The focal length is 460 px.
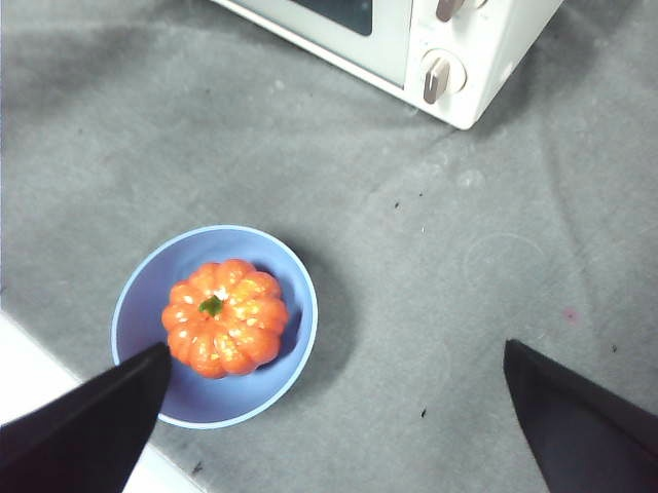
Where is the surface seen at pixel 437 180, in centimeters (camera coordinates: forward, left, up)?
(39.7, -8.6, 5.6)

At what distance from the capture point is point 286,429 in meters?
0.33

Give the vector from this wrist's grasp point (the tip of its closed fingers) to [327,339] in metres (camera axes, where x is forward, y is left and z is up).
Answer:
(0.227, 0.008, -0.042)

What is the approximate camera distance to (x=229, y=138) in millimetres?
425

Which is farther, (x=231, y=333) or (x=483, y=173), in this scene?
(x=483, y=173)

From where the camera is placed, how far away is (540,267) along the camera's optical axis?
0.36 m

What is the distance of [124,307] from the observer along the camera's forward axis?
0.31 meters

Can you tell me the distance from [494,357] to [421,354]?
52mm

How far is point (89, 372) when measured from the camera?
1.150 feet

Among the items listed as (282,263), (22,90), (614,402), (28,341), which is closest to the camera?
(614,402)

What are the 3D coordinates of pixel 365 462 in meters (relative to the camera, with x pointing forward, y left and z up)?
(0.317, -0.019, -0.149)

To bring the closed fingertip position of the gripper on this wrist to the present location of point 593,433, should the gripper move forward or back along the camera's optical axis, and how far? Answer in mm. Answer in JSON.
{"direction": "back", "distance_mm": 38}

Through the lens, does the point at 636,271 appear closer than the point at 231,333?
No

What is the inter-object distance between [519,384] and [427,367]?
0.23 m

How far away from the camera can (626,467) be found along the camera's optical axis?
7.7 centimetres

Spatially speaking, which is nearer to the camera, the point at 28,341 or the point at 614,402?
the point at 614,402

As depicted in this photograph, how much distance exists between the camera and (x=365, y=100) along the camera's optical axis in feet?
1.42

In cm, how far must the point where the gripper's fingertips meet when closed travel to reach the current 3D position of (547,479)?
5.4

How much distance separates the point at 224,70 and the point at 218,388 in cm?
30.3

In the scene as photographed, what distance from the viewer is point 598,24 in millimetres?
453

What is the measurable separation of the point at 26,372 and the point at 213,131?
0.25 meters

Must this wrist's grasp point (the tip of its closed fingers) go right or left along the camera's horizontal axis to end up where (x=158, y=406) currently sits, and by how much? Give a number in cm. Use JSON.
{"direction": "left", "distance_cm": 4.5}

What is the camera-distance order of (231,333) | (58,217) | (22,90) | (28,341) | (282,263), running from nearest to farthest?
1. (231,333)
2. (282,263)
3. (28,341)
4. (58,217)
5. (22,90)

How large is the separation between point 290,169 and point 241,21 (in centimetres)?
18.6

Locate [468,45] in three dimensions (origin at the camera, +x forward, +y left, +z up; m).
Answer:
(0.310, -0.087, 0.133)

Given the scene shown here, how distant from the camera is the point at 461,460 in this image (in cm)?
31.5

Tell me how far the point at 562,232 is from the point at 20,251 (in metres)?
0.45
